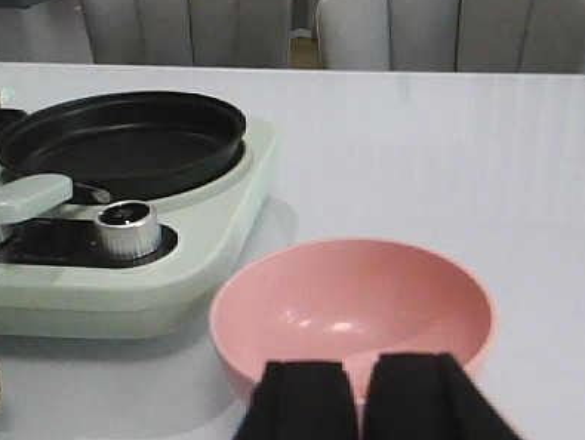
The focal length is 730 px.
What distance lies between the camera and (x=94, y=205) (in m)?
0.443

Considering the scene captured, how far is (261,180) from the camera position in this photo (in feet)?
1.604

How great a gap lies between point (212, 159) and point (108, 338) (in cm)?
12.3

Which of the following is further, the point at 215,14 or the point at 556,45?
the point at 215,14

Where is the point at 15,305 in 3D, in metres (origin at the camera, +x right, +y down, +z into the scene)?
(-0.138, 0.043, 0.380)

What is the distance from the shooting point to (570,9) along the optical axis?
1136mm

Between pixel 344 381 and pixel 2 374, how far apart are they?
0.345 metres

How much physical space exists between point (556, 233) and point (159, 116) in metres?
0.311

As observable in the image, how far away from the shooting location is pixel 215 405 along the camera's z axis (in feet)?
1.217

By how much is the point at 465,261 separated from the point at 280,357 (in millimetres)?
169

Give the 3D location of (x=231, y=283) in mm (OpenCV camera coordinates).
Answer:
(-30, 31, 360)

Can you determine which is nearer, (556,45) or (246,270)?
(246,270)

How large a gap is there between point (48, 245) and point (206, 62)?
57.70 inches

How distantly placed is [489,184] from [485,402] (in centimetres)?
51.5

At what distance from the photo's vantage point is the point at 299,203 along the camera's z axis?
0.570 metres

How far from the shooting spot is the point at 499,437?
0.278 ft

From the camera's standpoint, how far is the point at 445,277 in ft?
1.230

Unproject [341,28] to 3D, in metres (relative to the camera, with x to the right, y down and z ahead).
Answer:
(0.084, -0.327, 1.241)

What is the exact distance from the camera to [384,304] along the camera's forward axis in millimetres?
392

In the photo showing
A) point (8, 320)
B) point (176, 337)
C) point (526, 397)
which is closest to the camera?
point (526, 397)

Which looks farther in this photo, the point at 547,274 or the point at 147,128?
the point at 147,128

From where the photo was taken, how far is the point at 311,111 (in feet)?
2.495

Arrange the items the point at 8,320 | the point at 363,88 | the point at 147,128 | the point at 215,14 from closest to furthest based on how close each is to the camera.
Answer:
the point at 8,320 → the point at 147,128 → the point at 363,88 → the point at 215,14
